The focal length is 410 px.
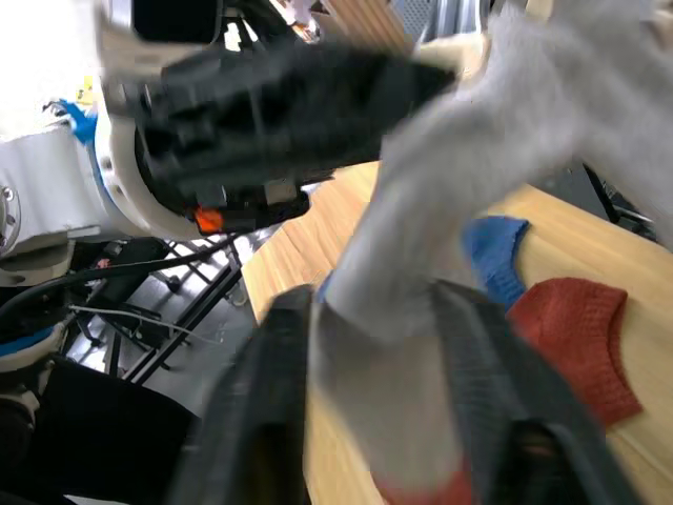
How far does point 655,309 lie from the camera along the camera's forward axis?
0.26m

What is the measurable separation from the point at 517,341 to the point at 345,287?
1.57 inches

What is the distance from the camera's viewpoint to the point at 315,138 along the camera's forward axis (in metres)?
0.08

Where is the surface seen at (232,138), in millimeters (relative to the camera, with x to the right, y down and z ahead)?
(-21, -24, 87)

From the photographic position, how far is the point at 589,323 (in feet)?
0.88

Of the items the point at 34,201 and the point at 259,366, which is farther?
the point at 34,201

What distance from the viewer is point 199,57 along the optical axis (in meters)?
0.09

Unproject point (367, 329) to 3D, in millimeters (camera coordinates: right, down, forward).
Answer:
(9, 20, 103)

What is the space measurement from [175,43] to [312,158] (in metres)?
0.10

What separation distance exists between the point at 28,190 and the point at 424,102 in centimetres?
17.6

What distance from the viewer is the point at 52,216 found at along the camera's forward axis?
0.18 m

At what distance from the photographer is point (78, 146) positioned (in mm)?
163

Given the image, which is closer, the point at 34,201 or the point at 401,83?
the point at 401,83

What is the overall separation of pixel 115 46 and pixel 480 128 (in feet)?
0.40

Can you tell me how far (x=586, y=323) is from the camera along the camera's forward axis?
0.27 meters

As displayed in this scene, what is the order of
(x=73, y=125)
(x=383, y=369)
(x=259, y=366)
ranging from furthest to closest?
(x=73, y=125) > (x=383, y=369) > (x=259, y=366)

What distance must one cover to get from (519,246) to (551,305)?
71 millimetres

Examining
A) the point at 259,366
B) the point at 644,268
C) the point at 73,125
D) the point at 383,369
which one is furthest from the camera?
the point at 644,268

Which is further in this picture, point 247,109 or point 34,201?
point 34,201

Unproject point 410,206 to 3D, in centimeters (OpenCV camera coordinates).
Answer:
(1.6, -0.9, 8.7)

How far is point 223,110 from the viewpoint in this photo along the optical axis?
85 mm

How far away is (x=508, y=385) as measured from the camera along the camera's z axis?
0.213 feet

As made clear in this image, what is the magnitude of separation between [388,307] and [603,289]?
0.25 metres
